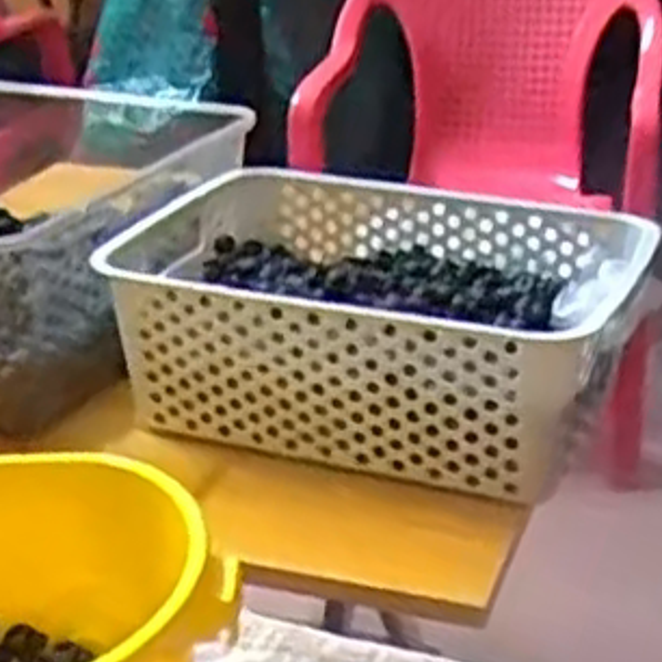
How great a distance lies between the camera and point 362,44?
1721 millimetres

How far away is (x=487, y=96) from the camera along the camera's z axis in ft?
7.351

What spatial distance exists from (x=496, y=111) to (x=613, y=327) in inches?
62.79

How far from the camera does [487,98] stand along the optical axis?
223.8cm

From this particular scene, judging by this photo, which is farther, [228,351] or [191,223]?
[191,223]

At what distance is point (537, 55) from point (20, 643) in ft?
5.630

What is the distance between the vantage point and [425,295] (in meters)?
0.783

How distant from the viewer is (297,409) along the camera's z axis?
760 millimetres

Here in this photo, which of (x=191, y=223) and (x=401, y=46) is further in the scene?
(x=401, y=46)

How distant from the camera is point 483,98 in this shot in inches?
88.36

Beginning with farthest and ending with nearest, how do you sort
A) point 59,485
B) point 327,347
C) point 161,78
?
1. point 161,78
2. point 327,347
3. point 59,485

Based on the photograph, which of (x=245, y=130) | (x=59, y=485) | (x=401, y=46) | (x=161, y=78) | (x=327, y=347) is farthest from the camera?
(x=161, y=78)

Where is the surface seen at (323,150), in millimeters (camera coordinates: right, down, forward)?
(-10, -250, 1809)

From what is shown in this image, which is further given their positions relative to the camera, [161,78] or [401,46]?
[161,78]

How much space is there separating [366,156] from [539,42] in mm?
437

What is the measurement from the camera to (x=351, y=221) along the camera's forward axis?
915 millimetres

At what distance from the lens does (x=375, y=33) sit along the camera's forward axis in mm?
1741

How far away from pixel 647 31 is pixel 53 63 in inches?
38.06

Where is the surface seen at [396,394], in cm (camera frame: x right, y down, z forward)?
(3.7, 3.5, 72.6)

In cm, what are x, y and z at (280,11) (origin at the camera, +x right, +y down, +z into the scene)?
(-8.0, -50.5, 206.7)

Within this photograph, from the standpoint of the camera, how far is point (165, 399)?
80.0cm

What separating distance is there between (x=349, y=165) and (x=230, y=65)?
1.467ft

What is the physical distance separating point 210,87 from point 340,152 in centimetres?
34.5
